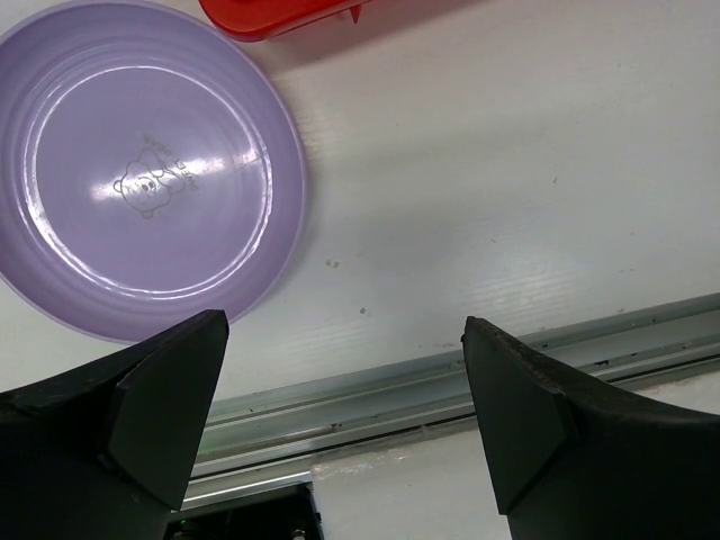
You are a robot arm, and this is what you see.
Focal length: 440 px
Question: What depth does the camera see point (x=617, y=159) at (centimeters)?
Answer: 30.4 cm

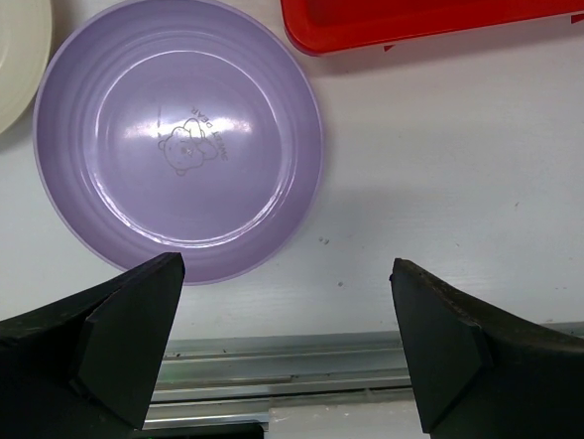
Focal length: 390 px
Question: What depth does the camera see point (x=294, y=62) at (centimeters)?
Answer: 26.4 cm

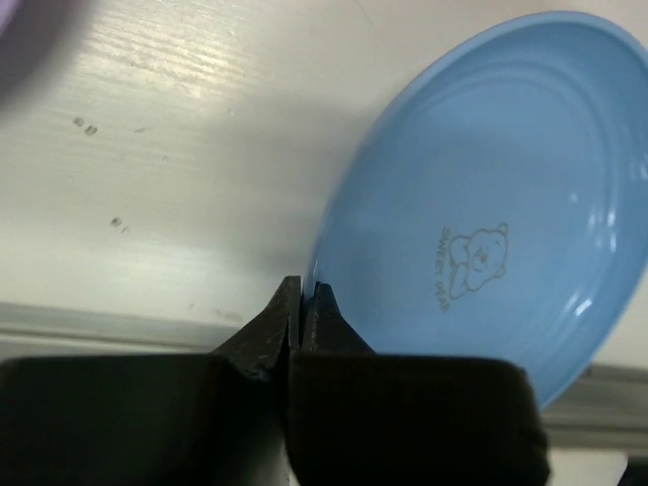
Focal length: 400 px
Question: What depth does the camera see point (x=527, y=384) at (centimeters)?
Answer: 3.4 cm

